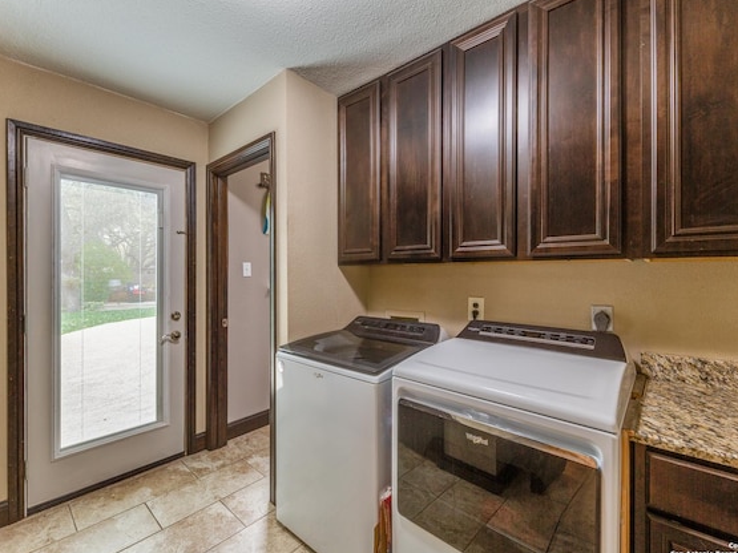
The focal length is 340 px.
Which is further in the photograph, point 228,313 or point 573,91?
point 228,313

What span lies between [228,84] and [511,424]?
2.18m

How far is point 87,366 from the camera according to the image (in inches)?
77.1

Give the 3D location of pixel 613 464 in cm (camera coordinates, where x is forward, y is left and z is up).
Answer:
(91, -63, -48)

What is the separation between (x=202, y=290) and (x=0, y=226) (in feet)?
3.48

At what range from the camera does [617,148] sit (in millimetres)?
1191

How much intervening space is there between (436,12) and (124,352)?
8.16 feet

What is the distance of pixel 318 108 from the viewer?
6.44 feet

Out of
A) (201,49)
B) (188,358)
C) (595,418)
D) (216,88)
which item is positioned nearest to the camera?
(595,418)

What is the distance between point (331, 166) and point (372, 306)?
0.93 m

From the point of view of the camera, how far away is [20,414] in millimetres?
1727

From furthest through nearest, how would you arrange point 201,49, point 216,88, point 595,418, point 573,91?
1. point 216,88
2. point 201,49
3. point 573,91
4. point 595,418

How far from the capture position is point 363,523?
4.58ft

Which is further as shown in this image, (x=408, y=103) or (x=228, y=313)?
(x=228, y=313)

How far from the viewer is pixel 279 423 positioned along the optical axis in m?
1.75

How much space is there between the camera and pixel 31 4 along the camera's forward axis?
4.40 ft

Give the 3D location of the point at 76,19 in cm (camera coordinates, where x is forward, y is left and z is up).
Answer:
(143, 125, 110)

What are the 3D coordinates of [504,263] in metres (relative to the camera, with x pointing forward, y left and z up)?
(1.77, -0.69, 0.07)

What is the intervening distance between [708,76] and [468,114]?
2.45 feet

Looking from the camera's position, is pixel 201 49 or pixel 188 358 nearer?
pixel 201 49

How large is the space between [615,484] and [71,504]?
2.58m

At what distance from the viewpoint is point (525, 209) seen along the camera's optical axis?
1372 millimetres

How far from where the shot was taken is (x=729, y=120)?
103 centimetres
